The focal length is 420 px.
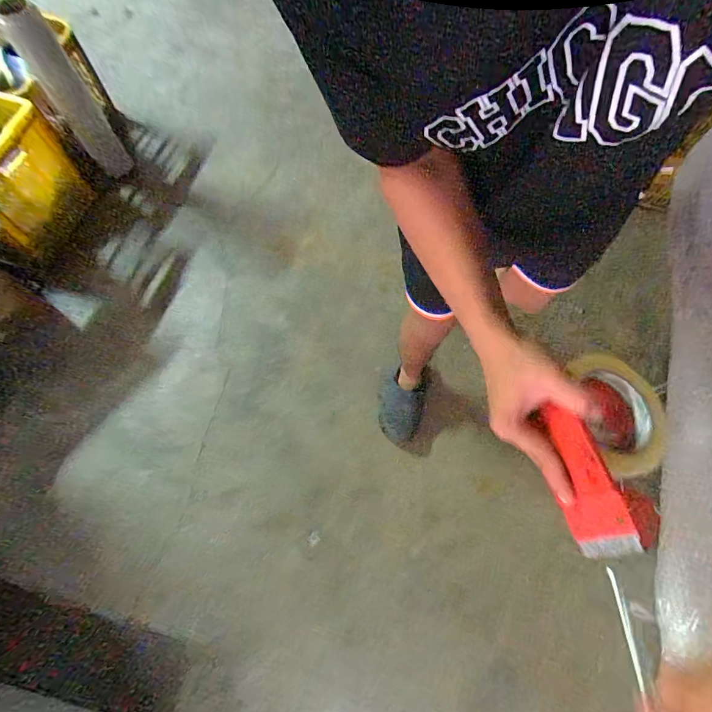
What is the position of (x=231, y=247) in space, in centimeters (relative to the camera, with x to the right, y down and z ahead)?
(-41.2, -36.1, 143.1)

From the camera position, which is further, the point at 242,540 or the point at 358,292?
the point at 358,292

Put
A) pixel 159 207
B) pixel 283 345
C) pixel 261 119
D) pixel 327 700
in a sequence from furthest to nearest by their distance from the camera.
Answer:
pixel 261 119
pixel 159 207
pixel 283 345
pixel 327 700

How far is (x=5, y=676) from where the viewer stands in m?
0.915

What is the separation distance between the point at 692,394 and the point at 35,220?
5.101 feet

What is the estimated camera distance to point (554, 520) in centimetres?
115.5

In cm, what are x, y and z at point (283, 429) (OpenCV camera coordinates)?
(-20.9, 21.8, 123.0)

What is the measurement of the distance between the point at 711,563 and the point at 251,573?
1017 mm

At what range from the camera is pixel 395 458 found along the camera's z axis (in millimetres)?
1207

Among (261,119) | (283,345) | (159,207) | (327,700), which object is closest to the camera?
(327,700)

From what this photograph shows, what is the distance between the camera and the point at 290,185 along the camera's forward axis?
1.542 m

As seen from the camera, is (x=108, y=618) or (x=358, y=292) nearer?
(x=108, y=618)

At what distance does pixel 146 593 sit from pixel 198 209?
1164 millimetres

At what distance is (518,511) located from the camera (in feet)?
3.861

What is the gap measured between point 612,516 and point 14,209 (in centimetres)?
150.6

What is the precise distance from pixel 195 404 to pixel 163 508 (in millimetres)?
295

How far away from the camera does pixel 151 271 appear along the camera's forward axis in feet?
4.574

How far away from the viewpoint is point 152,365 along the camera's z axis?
128.6 cm

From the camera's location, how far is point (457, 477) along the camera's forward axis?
3.948ft

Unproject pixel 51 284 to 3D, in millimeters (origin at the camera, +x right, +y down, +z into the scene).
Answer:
(-842, -194, 1214)

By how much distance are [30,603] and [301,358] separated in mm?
888

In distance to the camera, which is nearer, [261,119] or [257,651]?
[257,651]

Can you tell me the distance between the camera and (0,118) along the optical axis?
1.260 m
